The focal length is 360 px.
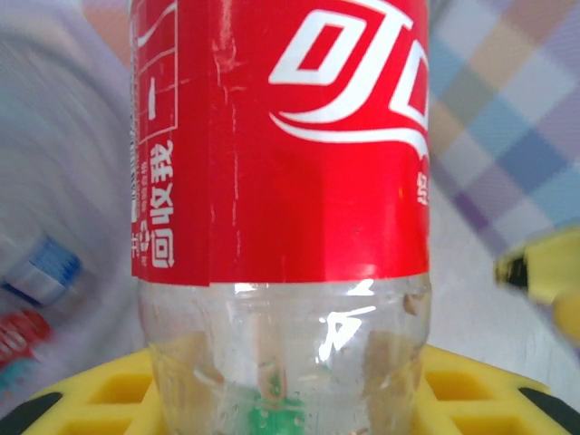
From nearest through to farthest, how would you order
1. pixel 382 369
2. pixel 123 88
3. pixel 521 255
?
pixel 382 369, pixel 123 88, pixel 521 255

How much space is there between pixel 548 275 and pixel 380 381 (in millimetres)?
225

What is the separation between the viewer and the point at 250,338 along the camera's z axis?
5.3 cm

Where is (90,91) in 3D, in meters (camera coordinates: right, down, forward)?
(-0.112, -0.073, 0.202)

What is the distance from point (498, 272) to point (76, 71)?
11.32 inches

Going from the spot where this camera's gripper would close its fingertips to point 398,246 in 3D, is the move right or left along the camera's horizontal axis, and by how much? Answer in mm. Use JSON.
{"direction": "right", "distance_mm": 18}

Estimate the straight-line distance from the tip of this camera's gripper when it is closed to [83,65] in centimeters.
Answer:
19.8

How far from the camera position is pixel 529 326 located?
56.6 centimetres

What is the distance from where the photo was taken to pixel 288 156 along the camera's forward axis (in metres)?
0.055

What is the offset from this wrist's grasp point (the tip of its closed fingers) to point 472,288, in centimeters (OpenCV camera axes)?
(30.6, 7.9, 48.4)

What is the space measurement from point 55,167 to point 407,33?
0.284m

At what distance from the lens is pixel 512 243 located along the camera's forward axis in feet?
2.220

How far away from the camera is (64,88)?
0.207 m

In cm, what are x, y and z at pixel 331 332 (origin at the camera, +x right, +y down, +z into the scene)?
(0.7, 1.7, 5.4)

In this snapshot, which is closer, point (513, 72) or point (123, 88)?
point (123, 88)

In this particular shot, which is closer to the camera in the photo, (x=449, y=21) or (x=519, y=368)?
(x=519, y=368)

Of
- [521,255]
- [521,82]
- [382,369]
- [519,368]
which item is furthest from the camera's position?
[521,82]

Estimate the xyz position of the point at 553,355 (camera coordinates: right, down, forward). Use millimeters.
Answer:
(416, 213, 546)

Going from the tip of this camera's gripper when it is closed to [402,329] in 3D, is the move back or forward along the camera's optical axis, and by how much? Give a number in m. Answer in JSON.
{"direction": "back", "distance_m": 0.032}

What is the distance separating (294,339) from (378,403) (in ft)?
0.056

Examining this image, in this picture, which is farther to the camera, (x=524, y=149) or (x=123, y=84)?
(x=524, y=149)

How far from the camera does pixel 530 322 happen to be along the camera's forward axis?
1.877 ft

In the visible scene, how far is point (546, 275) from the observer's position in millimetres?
223

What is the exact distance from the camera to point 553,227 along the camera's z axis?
0.611m

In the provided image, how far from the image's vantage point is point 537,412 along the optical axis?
56 mm

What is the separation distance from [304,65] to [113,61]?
18.8cm
